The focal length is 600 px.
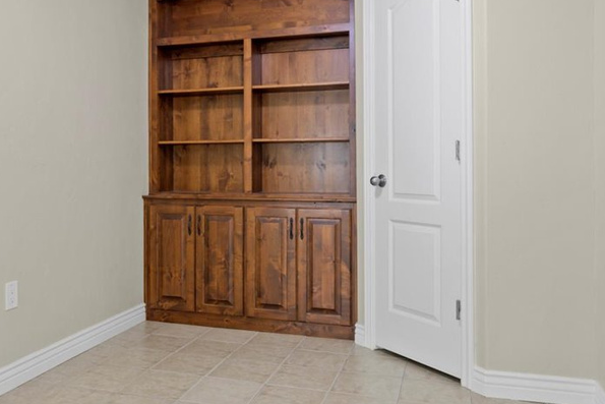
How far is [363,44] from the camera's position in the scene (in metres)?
3.68

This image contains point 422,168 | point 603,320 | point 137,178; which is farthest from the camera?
point 137,178

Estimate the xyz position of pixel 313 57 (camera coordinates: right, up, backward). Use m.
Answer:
(0.07, 1.02, -4.20)

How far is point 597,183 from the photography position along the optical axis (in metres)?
2.83

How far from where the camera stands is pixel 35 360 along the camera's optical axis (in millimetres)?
3029

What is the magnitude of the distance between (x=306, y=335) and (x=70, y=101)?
2092mm

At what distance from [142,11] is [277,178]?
1.56 metres

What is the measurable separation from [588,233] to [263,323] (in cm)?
204

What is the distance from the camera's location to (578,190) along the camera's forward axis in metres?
2.89

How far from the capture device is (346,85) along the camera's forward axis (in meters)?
3.95

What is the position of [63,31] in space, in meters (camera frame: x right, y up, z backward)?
(-1.36, 0.97, -3.22)

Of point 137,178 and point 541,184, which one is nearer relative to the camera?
point 541,184

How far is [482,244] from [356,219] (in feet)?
3.18

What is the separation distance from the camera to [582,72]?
285 centimetres

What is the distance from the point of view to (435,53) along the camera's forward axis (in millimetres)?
3230

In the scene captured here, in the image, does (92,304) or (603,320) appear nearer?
(603,320)

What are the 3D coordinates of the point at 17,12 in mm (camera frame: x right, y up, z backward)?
(-1439, 957, -2825)

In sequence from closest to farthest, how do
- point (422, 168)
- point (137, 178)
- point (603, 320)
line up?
point (603, 320), point (422, 168), point (137, 178)

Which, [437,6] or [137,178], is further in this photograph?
[137,178]

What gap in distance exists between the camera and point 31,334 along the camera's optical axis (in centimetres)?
301

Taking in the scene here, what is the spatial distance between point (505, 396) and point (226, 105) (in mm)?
2605

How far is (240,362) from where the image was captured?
340 centimetres

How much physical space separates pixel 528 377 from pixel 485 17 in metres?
1.71
